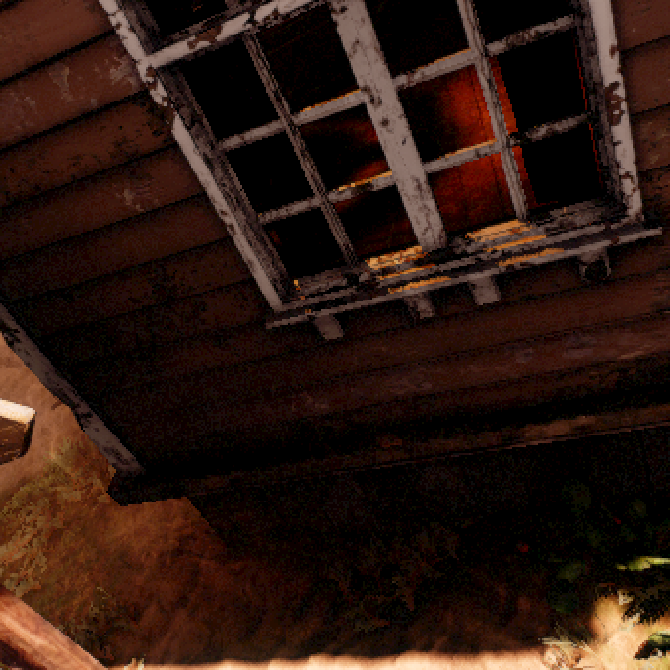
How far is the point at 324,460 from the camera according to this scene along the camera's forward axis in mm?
3163

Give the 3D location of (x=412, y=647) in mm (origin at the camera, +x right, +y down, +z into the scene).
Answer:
(367, 1512, 3355)

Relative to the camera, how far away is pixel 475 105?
18.1 ft

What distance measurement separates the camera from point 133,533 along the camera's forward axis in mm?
4639

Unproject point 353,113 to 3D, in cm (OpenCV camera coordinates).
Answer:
(19, -239, 652)

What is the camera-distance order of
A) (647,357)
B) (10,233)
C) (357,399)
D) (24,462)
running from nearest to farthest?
(10,233), (647,357), (357,399), (24,462)

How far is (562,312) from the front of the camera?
256 cm

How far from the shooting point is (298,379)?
2941 mm

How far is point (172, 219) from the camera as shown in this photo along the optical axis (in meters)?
2.41

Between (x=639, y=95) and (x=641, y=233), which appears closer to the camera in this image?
(x=639, y=95)

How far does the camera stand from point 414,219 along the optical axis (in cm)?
236

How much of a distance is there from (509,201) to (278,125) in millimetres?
2469

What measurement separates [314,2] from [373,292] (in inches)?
42.7

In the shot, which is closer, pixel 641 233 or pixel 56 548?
pixel 641 233

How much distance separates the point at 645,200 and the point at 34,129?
2.18m

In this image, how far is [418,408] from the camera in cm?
301

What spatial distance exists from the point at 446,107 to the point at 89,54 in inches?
171

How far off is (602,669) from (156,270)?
8.46ft

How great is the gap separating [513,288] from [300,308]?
2.76ft

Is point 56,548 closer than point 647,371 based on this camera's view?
No

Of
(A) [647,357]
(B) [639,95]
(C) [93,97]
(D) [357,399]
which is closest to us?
(B) [639,95]

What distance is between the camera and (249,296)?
264 cm

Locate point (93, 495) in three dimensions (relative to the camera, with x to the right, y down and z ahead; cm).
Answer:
(-196, 126, 514)
